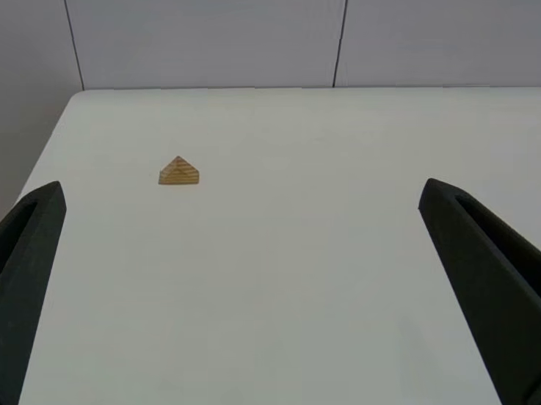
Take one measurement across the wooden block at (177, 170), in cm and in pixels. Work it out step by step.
Actual span ≈ 4.3 cm
Opposite edges: (161, 170), (197, 170)
Apparent span = 197 − 161 = 36 px
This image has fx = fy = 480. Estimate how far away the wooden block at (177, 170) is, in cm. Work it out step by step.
Distance from the camera = focal length × actual span ÷ apparent span = 480 × 4.3 ÷ 36 = 57.3 cm
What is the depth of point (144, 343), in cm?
40.0
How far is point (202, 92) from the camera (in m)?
0.736
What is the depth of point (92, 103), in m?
0.710
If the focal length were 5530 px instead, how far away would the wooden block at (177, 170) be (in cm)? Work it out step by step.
Distance from the camera = focal length × actual span ÷ apparent span = 5530 × 4.3 ÷ 36 = 660.5 cm
